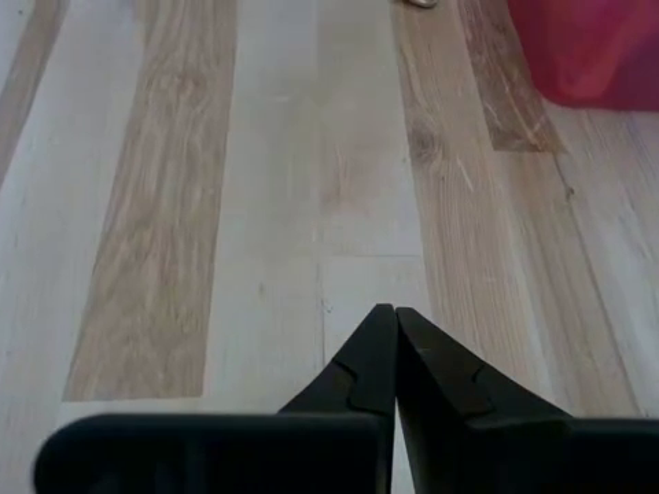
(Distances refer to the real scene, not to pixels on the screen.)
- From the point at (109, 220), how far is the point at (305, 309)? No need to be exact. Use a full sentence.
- The estimated distance from the point at (305, 309) to the point at (109, 220) is 90 mm.
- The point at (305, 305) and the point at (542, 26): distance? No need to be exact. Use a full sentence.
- The real-world distance between the point at (305, 305) and the point at (542, 26) is approximately 198 mm.
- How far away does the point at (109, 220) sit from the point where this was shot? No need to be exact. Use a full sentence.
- The point at (109, 220) appears at a camera distance of 190 mm.
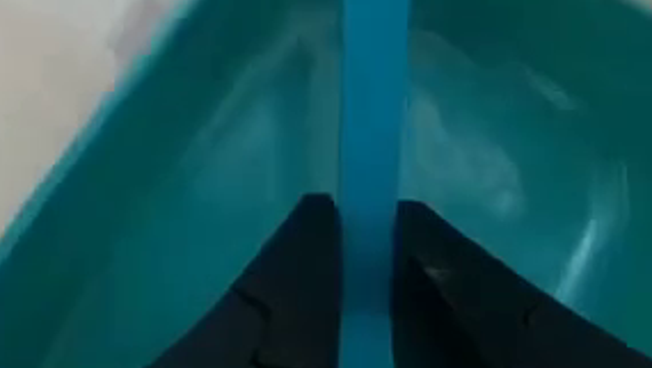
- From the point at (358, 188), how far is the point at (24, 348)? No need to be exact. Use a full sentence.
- The estimated distance from the point at (24, 348) to the point at (358, 188) is 75 mm.
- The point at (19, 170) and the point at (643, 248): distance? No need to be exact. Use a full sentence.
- The real-world distance between the point at (19, 170) and the point at (643, 248) is approximately 123 mm.
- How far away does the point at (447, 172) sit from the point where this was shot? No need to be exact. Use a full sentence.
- The point at (447, 172) appears at a camera distance of 152 mm.
